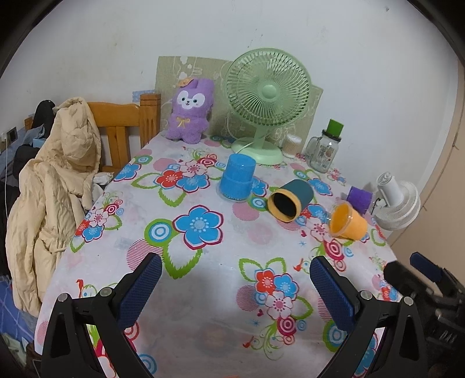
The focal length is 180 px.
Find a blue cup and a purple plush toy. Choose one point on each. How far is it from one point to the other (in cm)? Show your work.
Blue cup: at (236, 180), depth ≈ 33.3 cm
Purple plush toy: at (192, 101), depth ≈ 47.6 cm
Difference across the image ≈ 30.0 cm
Depth difference = 47.6 - 33.3 = 14.3 cm
Distance = √(difference across the image² + depth difference²) = √(30.0² + 14.3²) = 33.2 cm
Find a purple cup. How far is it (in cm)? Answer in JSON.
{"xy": [359, 198], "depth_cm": 40.6}
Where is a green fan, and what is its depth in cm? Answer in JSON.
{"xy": [267, 84], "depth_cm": 33.9}
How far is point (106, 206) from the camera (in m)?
0.28
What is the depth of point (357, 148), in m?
0.65
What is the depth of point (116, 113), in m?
0.50
